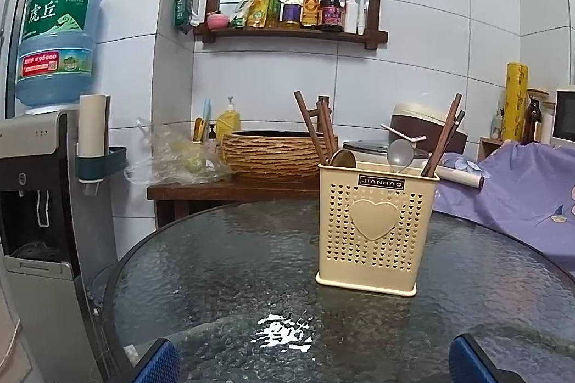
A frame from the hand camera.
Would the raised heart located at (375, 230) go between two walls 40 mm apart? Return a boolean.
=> False
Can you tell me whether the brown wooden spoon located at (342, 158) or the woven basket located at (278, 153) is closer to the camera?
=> The brown wooden spoon
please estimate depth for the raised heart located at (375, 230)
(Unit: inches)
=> 15.8 in
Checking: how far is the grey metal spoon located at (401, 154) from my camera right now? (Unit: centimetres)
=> 42.3 cm
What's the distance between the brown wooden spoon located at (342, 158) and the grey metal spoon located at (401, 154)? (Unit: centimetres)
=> 7.9 cm
